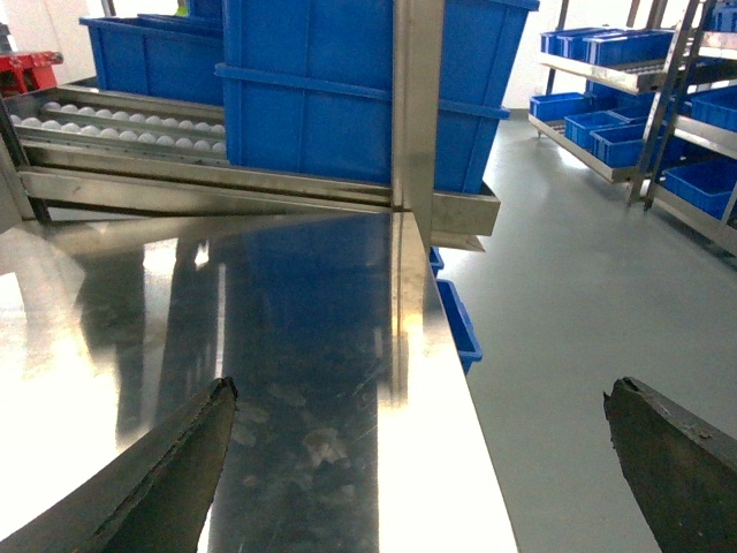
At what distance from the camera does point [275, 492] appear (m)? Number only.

0.31

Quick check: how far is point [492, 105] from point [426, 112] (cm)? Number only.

15

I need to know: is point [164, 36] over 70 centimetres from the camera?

Yep

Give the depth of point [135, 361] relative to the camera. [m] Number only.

0.43

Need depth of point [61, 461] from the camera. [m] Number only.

0.33

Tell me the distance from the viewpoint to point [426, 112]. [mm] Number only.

678

